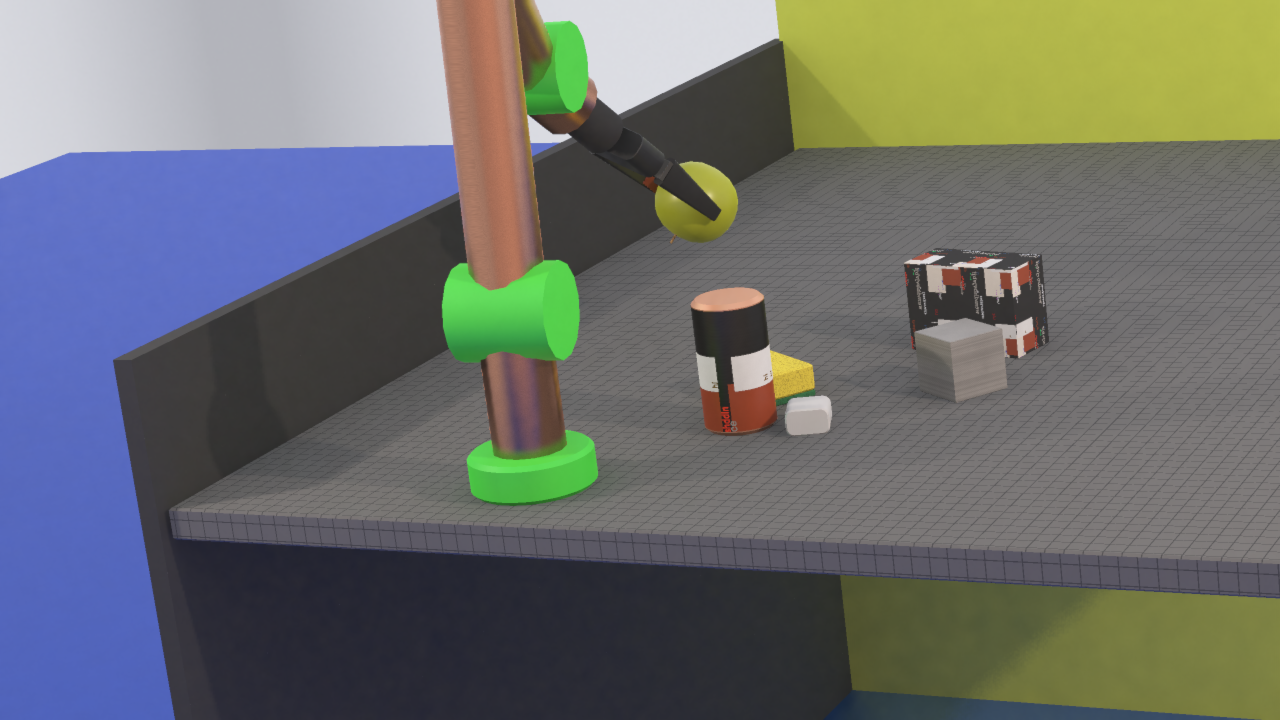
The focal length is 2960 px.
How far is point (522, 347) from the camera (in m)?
2.50
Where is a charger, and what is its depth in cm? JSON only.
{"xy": [808, 416], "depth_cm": 262.2}
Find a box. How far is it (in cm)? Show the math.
Position in the image: (980, 294)
Edge pixels: (907, 299), (1045, 307)
Size in the image = √((1045 − 907)² + (307 − 299)²) = 138 px
True size ≈ 13.2 cm
Distance = focal length × true size / size in the image = 2960 × 13.2 / 138 = 283.1 cm
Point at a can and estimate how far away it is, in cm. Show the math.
Position in the image: (734, 361)
Edge pixels: (725, 288), (742, 434)
Size in the image = √((742 − 725)² + (434 − 288)²) = 147 px
True size ≈ 13.1 cm
Distance = focal length × true size / size in the image = 2960 × 13.1 / 147 = 263.8 cm
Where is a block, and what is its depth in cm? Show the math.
Position in the image: (961, 360)
Edge pixels: (917, 364), (1004, 356)
Size in the image = √((1004 − 917)² + (364 − 356)²) = 87 px
True size ≈ 7.9 cm
Distance = focal length × true size / size in the image = 2960 × 7.9 / 87 = 268.8 cm
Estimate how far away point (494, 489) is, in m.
2.53
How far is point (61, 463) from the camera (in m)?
5.60
